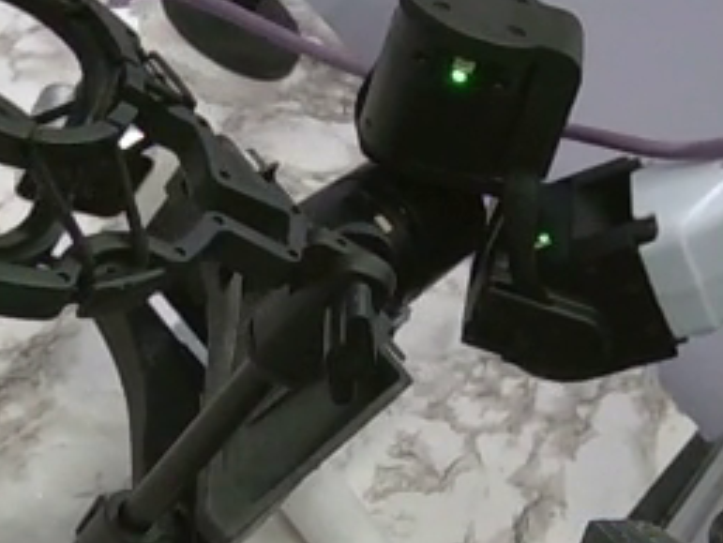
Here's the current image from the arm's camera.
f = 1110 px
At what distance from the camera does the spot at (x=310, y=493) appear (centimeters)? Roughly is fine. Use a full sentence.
Looking through the camera, the spot at (x=310, y=493) is about 53 cm away.
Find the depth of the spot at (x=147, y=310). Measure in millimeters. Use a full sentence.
From the lens, the spot at (x=147, y=310) is about 384 mm away.
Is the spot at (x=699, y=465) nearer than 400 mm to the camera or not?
No
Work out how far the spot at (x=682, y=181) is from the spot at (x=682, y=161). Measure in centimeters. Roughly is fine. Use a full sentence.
The segment joining the spot at (x=682, y=181) and the spot at (x=682, y=161) has a length of 2 cm.
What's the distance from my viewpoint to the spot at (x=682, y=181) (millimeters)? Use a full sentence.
From the lens, the spot at (x=682, y=181) is about 420 mm away.
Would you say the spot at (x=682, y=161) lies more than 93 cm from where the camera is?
No
